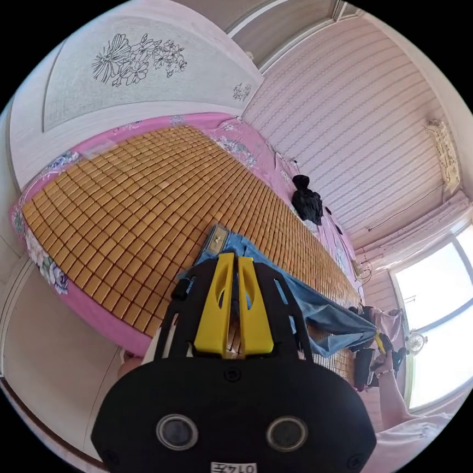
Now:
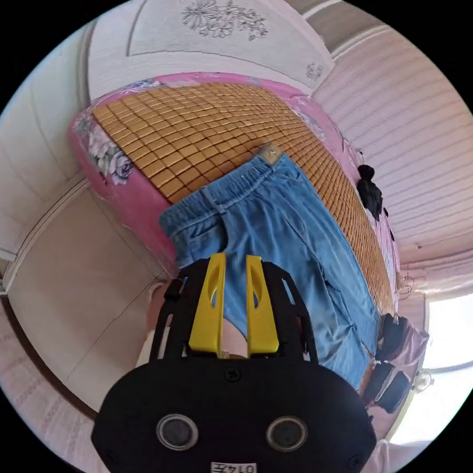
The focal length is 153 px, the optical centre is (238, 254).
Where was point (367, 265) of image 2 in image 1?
[314, 276]
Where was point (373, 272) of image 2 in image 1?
[322, 279]
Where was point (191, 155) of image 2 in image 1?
[111, 252]
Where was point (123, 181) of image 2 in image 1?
[64, 291]
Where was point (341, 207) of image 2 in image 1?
[273, 236]
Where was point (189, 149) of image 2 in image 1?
[108, 245]
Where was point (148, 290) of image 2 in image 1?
[119, 354]
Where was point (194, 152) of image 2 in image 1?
[113, 247]
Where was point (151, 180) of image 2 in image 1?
[84, 290]
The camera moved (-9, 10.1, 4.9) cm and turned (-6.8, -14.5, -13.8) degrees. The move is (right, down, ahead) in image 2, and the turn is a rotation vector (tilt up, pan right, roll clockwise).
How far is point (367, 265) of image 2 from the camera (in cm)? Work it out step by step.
Match in image 1: (314, 276)
Lens distortion: too large to triangulate
Depth by eye ≈ 60.0 cm
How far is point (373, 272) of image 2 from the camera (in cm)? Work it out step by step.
Match in image 1: (322, 279)
Lens distortion: too large to triangulate
Depth by eye ≈ 63.8 cm
